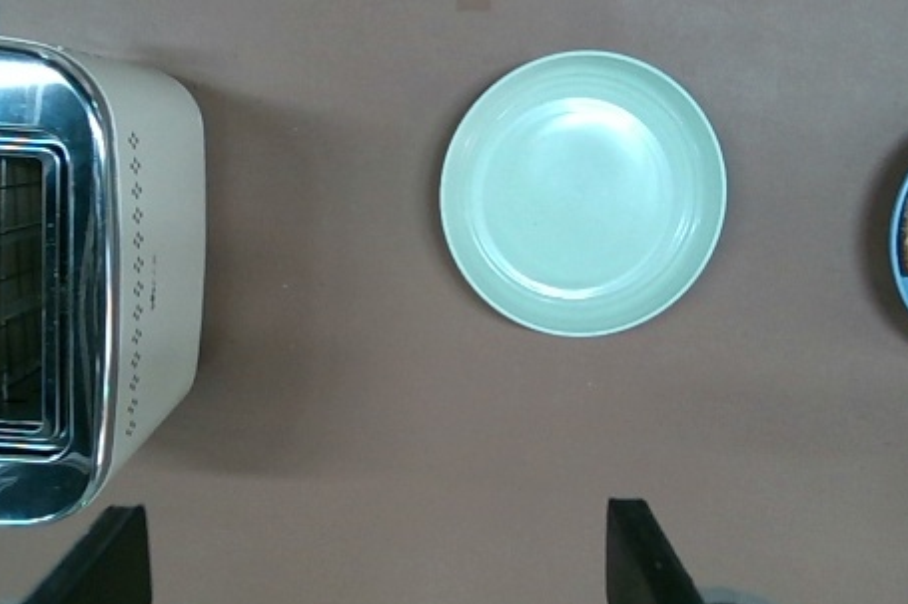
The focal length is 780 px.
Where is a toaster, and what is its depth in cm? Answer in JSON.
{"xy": [54, 154], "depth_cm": 36.9}
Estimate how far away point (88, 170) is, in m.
0.372
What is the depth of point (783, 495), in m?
0.590
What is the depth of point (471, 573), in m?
0.595
